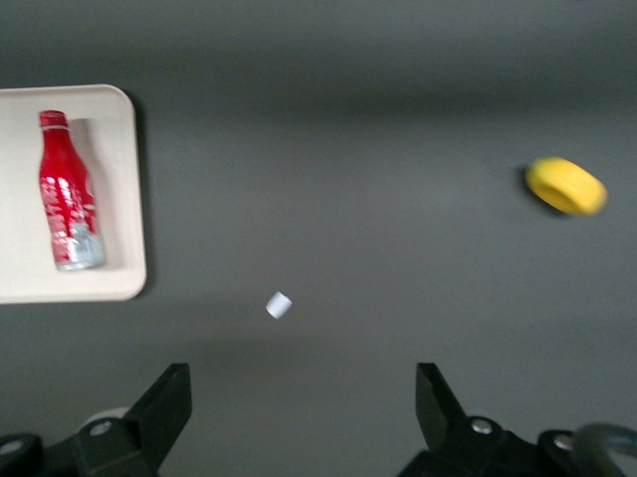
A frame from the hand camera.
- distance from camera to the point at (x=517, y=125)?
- Somewhere near 47.5 cm.
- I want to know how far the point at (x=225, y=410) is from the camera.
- 49.8 cm.
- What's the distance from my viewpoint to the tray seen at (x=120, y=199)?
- The camera is 48.4 cm from the tray seen at (x=120, y=199).
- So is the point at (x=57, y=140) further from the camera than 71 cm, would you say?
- No
